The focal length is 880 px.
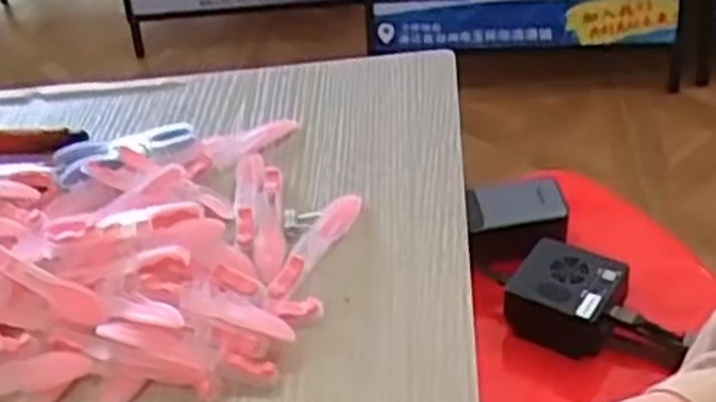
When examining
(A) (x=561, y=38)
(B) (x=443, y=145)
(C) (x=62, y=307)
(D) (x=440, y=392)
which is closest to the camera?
(D) (x=440, y=392)

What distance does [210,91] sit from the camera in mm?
540

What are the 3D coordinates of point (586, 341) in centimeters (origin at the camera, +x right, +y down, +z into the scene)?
(17.9, 11.1, 69.8)

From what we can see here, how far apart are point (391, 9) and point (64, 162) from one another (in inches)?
72.33

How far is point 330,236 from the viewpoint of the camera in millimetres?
415

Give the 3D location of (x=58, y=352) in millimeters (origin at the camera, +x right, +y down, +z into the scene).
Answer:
(-130, 65, 374)

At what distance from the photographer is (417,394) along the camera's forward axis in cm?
35.1

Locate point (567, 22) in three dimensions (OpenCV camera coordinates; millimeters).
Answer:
(562, -479, 2428)

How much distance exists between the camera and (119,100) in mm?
554

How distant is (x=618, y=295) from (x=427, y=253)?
0.36m

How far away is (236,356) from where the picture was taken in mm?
362

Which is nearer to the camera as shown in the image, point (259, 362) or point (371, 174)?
point (259, 362)

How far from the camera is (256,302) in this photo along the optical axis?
38.0cm

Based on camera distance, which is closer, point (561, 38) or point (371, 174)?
point (371, 174)

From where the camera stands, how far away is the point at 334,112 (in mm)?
498

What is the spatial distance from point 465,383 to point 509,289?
379mm

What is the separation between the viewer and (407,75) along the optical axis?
0.51 m

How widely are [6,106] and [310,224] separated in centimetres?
25.9

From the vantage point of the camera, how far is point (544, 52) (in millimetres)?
2419

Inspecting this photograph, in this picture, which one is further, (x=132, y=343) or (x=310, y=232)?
(x=310, y=232)

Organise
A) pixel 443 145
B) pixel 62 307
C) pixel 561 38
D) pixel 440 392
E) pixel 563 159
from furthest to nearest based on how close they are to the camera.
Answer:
pixel 561 38 → pixel 563 159 → pixel 443 145 → pixel 62 307 → pixel 440 392

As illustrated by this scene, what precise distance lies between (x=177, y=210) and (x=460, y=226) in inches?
5.27

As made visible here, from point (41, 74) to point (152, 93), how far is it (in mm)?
2093
